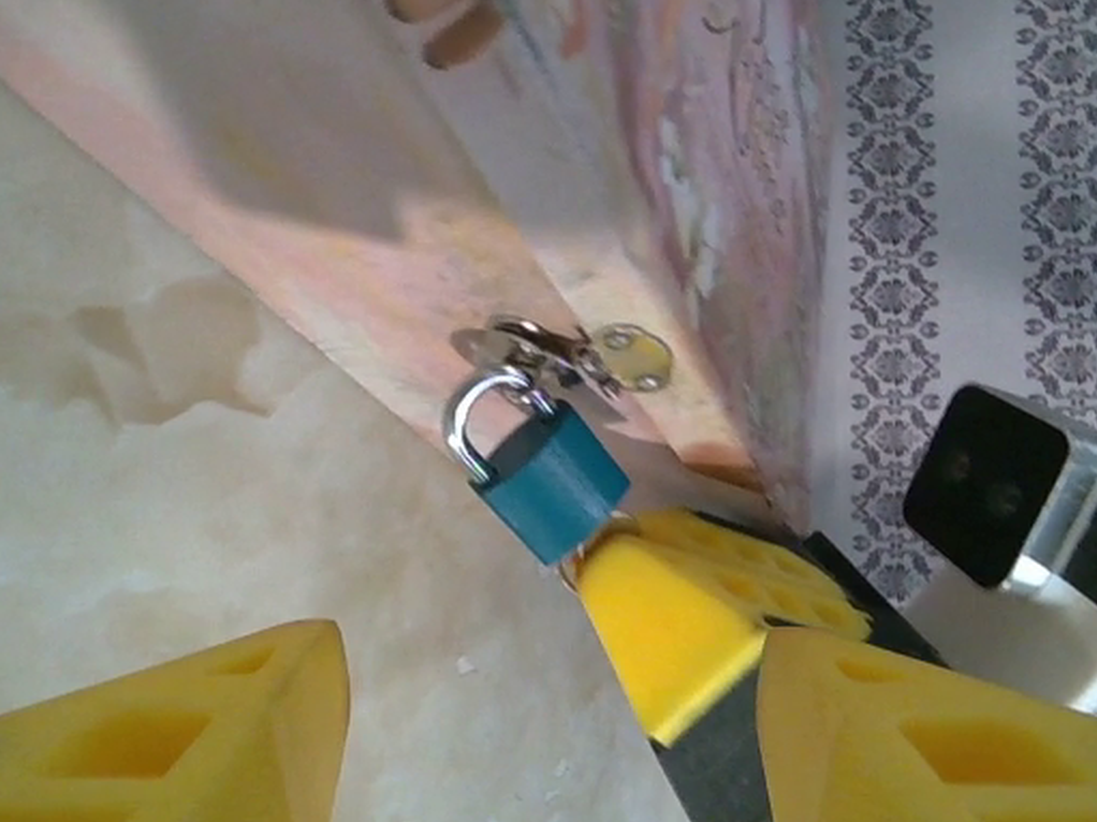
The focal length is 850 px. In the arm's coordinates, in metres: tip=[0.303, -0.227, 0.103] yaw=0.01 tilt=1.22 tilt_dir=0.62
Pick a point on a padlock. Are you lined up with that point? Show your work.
Padlock: pixel (548, 481)
Where the gripper would land, going straight down: (38, 602)
Gap right in the picture ≈ 0.060 m
Gap up in the picture ≈ 0.018 m
Picture right, in the arm's axes = (cos(yaw), sin(yaw)) = (cos(0.01), sin(0.01)) = (1.000, 0.010)
Picture up, in the arm's axes = (-sin(yaw), cos(yaw)) = (-0.010, 1.000)
Move = gap right * picture right + gap up * picture up = 0.060 * (1.000, 0.010) + 0.018 * (-0.010, 1.000) = (0.060, 0.019) m
Target = tip + move = (0.303, -0.227) + (0.060, 0.019) = (0.363, -0.208) m
Length of the move = sqrt(0.060^2 + 0.019^2) = 0.063 m
Lined up (within 0.02 m)? 0.063 >= 0.02, so no
